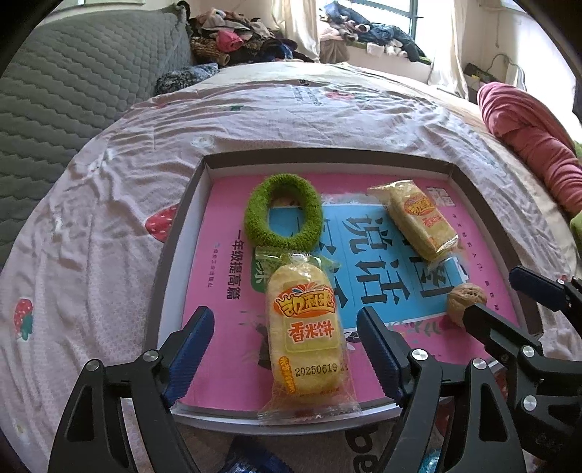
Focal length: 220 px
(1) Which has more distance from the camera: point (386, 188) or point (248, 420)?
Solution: point (386, 188)
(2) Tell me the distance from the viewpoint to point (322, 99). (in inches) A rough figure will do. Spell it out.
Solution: sixteen inches
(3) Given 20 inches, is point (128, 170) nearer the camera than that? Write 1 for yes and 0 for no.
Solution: 1
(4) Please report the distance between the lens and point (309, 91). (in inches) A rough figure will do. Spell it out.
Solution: seventeen inches
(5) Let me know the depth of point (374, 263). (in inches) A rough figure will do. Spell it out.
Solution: six inches
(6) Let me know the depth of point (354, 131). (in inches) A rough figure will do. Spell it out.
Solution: eleven inches
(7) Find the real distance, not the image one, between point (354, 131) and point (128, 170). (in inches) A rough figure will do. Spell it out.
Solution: thirteen inches
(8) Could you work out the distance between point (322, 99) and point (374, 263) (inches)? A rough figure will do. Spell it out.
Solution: sixteen inches
